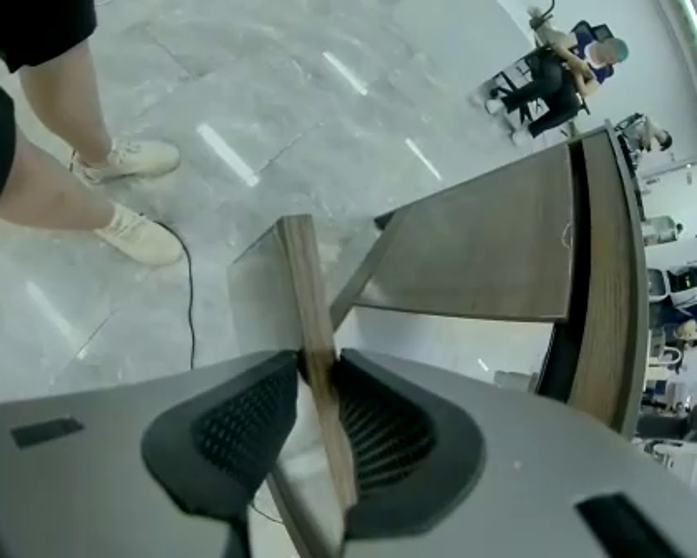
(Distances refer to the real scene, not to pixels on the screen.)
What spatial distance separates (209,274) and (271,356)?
656 millimetres

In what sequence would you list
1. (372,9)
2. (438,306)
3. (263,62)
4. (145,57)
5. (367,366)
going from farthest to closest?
(372,9) > (263,62) > (145,57) > (438,306) > (367,366)

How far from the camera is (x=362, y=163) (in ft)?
3.045

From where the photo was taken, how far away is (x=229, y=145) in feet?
2.188

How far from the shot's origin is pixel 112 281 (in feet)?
1.689

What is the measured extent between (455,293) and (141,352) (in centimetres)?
76.6

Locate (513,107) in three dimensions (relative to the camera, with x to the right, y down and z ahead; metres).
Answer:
(1.314, -1.240, 1.485)

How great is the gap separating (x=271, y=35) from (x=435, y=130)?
95.1cm

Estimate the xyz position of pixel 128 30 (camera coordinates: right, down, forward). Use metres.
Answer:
(-0.785, -0.859, 0.420)

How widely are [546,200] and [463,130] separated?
1.322 metres

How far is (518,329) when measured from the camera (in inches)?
59.28

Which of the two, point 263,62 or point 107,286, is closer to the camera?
point 107,286

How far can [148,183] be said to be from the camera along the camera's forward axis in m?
0.550

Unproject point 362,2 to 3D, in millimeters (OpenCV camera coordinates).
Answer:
(140, -1647, 978)

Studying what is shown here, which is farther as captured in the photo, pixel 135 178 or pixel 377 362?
pixel 135 178

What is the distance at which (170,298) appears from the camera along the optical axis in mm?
599

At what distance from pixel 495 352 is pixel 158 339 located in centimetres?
156.3

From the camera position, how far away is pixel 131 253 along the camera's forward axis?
512 mm

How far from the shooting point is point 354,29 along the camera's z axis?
3.068 ft

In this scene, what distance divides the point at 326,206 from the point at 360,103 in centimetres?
53.6

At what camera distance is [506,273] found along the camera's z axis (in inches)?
13.69

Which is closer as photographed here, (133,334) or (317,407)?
(317,407)

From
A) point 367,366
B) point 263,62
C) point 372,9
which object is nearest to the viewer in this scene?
point 367,366
